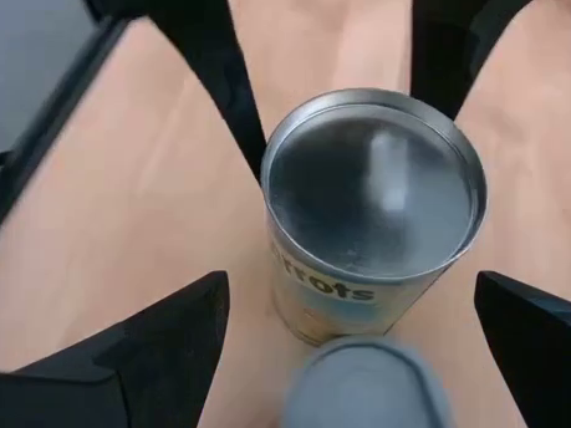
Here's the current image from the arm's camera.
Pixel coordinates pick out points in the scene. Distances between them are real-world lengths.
- dist the spot at (19, 122) to the spot at (362, 117): 22.3 cm
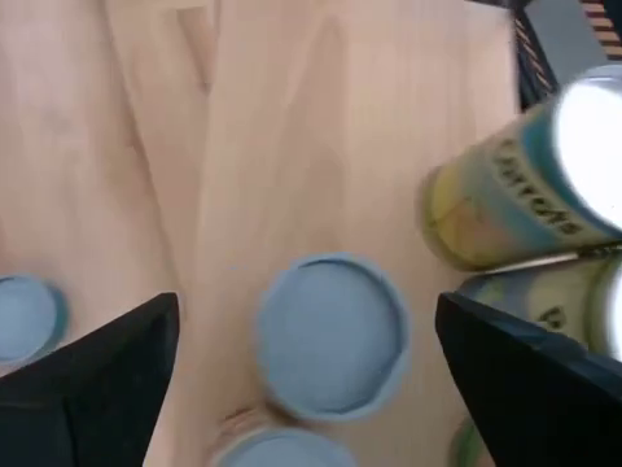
- dist the spot at (401, 426) to the spot at (47, 371): 20.1 cm
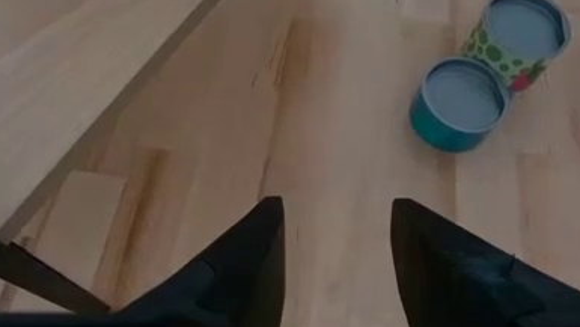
- dist the spot at (3, 175) to the spot at (190, 98): 19.4 cm
